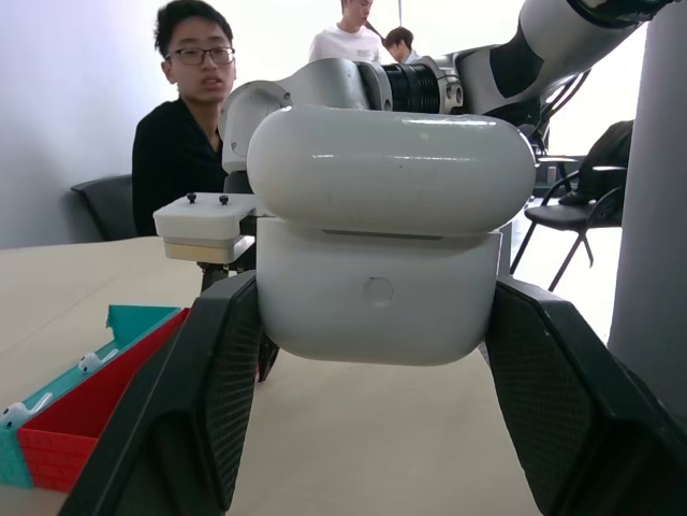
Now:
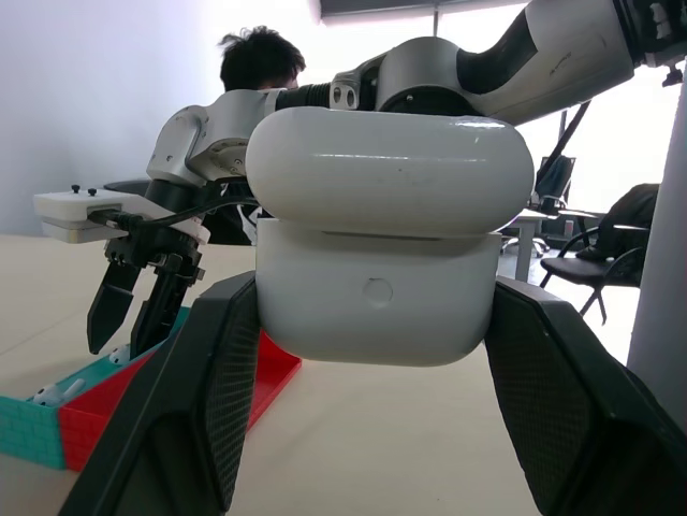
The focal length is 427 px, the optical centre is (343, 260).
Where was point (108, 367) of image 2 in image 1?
[76, 376]
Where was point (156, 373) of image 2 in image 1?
on the gripper
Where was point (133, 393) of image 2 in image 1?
on the gripper
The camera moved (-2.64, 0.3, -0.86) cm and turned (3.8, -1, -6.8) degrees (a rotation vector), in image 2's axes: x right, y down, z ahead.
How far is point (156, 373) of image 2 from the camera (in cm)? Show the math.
In image 1: it moves with the camera, so can't triangulate
Depth ≈ 6.3 cm
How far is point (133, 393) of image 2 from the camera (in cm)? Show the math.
In image 1: it moves with the camera, so can't triangulate
Depth ≈ 6.1 cm
